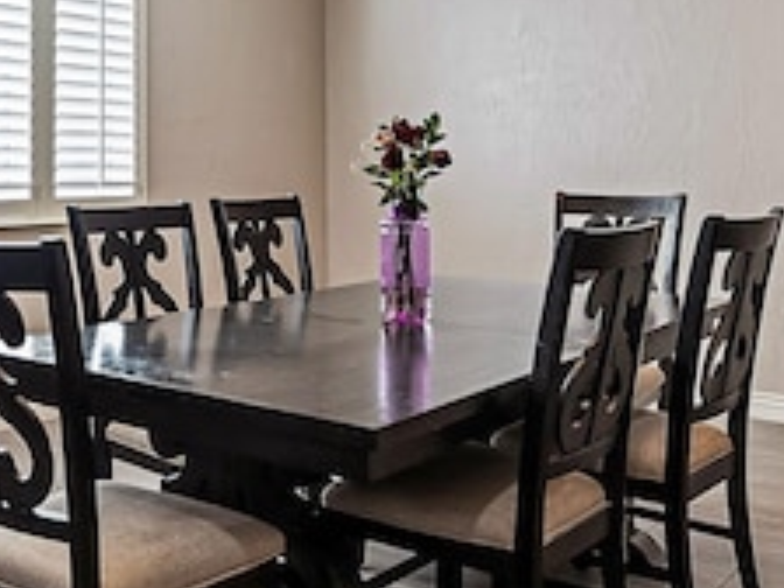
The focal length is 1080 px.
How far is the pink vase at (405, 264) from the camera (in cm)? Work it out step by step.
Endpoints: (405, 217), (405, 326)
True size ≈ 28.0 cm
Size in pixels = 326 − 217 = 109 px
Depth = focal length × true size ÷ size in pixels = 1080 × 28.0 ÷ 109 = 277.4 cm
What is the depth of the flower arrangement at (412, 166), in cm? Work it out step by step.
Endpoints: (407, 117), (407, 219)
True size ≈ 26.7 cm
Size in pixels = 219 − 117 = 102 px
Depth = focal length × true size ÷ size in pixels = 1080 × 26.7 ÷ 102 = 282.7 cm
